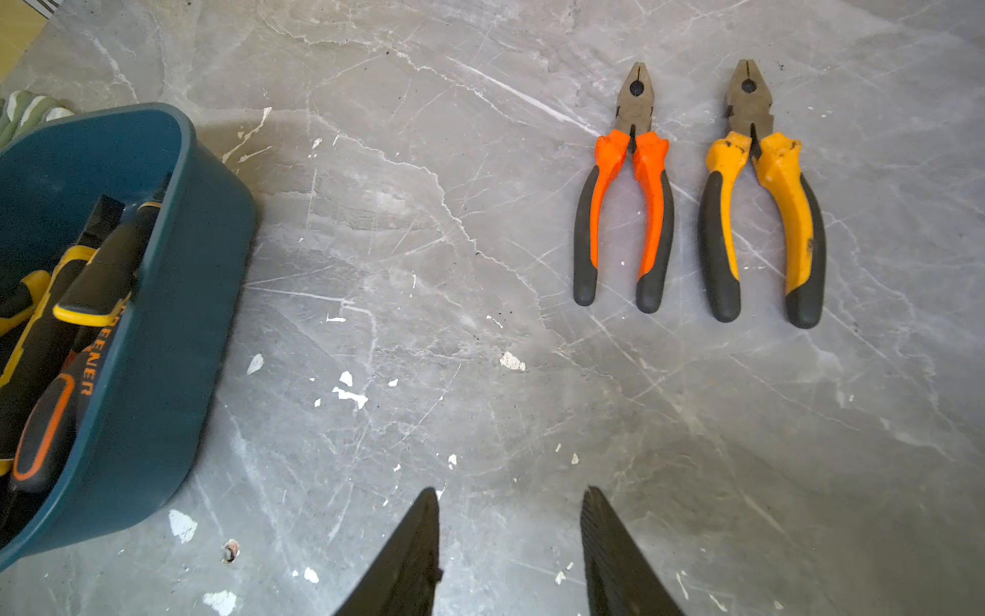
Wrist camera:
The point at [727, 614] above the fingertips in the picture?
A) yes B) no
B) no
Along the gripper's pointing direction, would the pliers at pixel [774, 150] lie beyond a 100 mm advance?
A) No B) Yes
B) Yes
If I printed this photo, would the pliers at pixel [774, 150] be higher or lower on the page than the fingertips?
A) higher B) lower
A) higher
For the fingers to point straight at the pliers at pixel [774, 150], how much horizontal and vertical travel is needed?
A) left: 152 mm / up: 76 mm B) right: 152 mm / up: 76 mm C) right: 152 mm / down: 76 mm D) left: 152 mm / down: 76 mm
B) right: 152 mm / up: 76 mm
